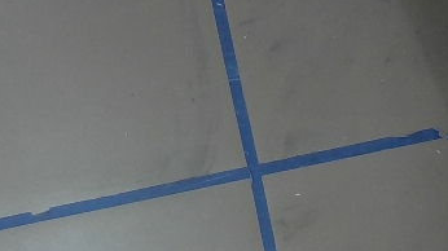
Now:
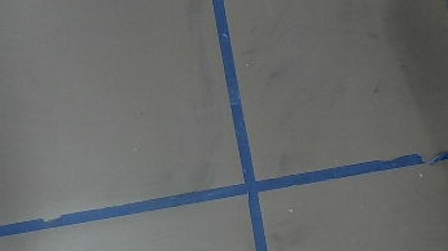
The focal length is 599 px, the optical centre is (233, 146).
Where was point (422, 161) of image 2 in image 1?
[440, 135]
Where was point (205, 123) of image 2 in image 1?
[201, 103]
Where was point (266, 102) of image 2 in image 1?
[267, 78]
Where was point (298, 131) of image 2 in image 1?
[303, 108]
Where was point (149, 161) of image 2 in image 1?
[142, 146]
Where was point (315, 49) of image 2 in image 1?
[320, 17]
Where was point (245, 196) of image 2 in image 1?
[248, 180]
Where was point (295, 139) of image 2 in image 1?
[301, 116]
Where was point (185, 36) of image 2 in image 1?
[176, 7]
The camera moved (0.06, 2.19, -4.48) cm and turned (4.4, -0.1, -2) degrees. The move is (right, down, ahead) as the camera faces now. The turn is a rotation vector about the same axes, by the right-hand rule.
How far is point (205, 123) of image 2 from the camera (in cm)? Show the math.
Same point in image 1: (201, 103)
Lens distortion: small
Corrected for the turn = (201, 103) rotated by (-4.4, 0.1, 2) degrees = (203, 148)
Disparity in y = 148 - 123 = 25 px
Pixels from centre = 148 - 146 = 2 px
Depth = (focal length * move down - pixels from centre * move ahead) / disparity = (599 * 2.19 - 2 * (-4.48)) / 25 = (1311.81 - (-8.96)) / 25 = 1320.77 / 25 = 52.8 cm
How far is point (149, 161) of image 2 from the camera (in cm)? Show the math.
Same point in image 1: (142, 146)
Lens distortion: small
Corrected for the turn = (142, 146) rotated by (-4.4, 0.1, 2) degrees = (142, 189)
Disparity in y = 189 - 161 = 28 px
Pixels from centre = 189 - 146 = 43 px
Depth = (focal length * move down - pixels from centre * move ahead) / disparity = (599 * 2.19 - 43 * (-4.48)) / 28 = (1311.81 - (-192.64)) / 28 = 1504.45 / 28 = 53.7 cm
